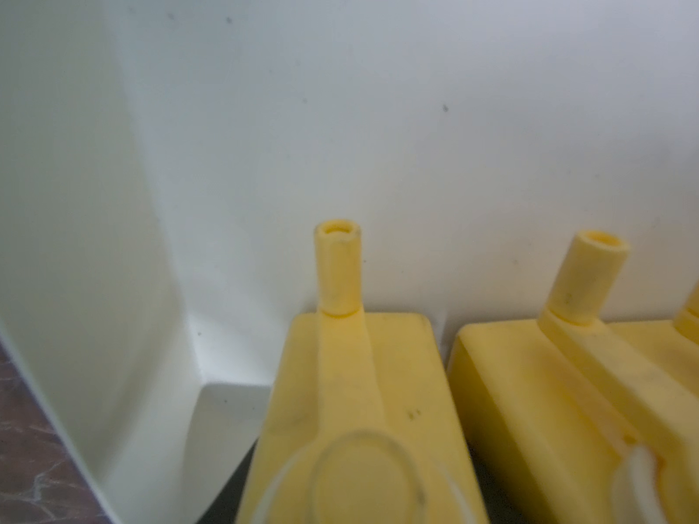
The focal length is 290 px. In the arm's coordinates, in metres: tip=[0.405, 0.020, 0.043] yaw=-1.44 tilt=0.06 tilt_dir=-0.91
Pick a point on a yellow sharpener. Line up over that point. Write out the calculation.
Yellow sharpener: at (408, 475)
Spot straight below the gripper: (357, 370)
Error right in the image ≈ 0.007 m
Error up in the image ≈ 0.034 m, ignoring height (the point only appears below the landing spot because of the viewpoint)
Image right, in the arm's axes = (cos(yaw), sin(yaw)) = (cos(-1.44), sin(-1.44)) = (0.130, -0.991)
Image up, in the arm's axes = (-sin(yaw), cos(yaw)) = (0.991, 0.130)
Move = error right × image right + error up × image up = 0.007 × (0.130, -0.991) + 0.034 × (0.991, 0.130) = (0.035, -0.003) m
Goal = tip + move = (0.405, 0.020) + (0.035, -0.003) = (0.440, 0.017) m
Length of the move = √(0.035² + (-0.003)²) = 0.035 m
Lined up before the move (within 0.02 m)? 0.035 ≥ 0.02, so no
